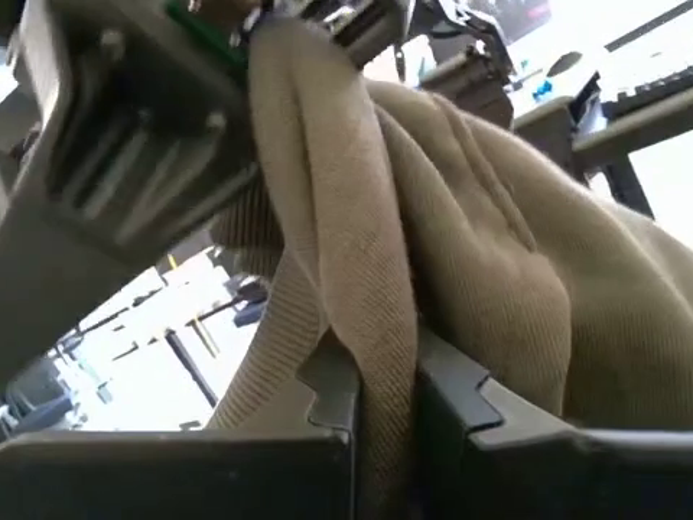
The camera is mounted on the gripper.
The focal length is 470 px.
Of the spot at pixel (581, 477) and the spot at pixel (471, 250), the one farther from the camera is the spot at pixel (471, 250).
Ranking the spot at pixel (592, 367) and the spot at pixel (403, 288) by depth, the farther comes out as the spot at pixel (592, 367).
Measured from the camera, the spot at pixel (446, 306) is 9.7 cm away.
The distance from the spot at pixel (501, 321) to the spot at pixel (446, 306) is 1.1 cm.
